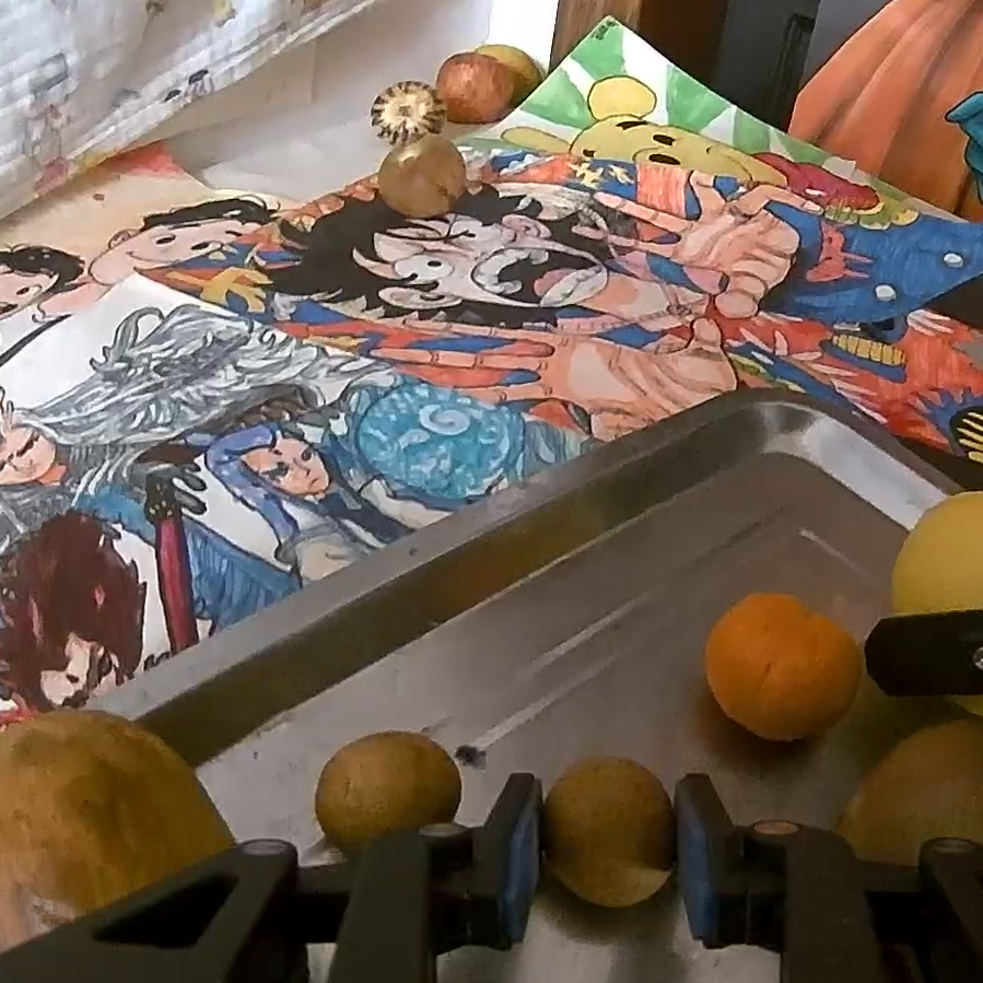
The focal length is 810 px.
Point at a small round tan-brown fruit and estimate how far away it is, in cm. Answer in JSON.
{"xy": [609, 815], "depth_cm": 14.1}
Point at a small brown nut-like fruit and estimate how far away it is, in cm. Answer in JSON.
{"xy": [421, 178], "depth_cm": 37.0}
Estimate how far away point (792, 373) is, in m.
0.32
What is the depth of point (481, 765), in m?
0.18
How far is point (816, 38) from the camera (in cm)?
66.9
